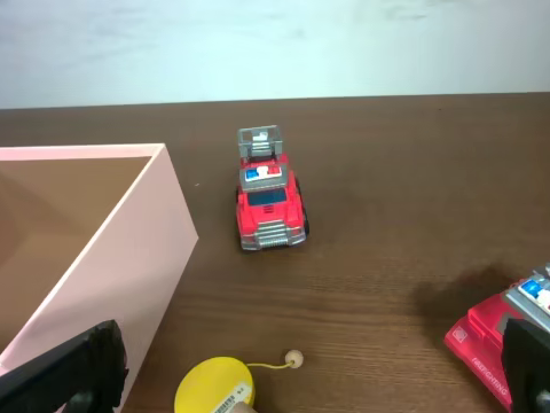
Prompt: Estimate the true distance between the spot at pixel (181,310) and the red fire truck at pixel (269,205).
Response: around 110 millimeters

Prompt: The red fire truck at pixel (269,205) nearer to the lens than the yellow yoyo at pixel (215,388)? (Y/N)
Response: N

Prompt: What is the distance between the spot at pixel (539,351) and the yellow yoyo at pixel (215,388), measured point to point?
Response: around 205 millimeters

Prompt: Find the depth of the spot at pixel (68,357).
Response: around 77 millimeters

Prompt: Could you figure out which of the spot at pixel (181,230) and the spot at pixel (328,40) is farther away?
Response: the spot at pixel (328,40)

Prompt: closest to cam between the spot at pixel (187,394) and the spot at pixel (9,80)?
Response: the spot at pixel (187,394)

Prompt: Hey, which is nearer the camera, the spot at pixel (539,351) or the spot at pixel (181,310)?
Response: the spot at pixel (539,351)

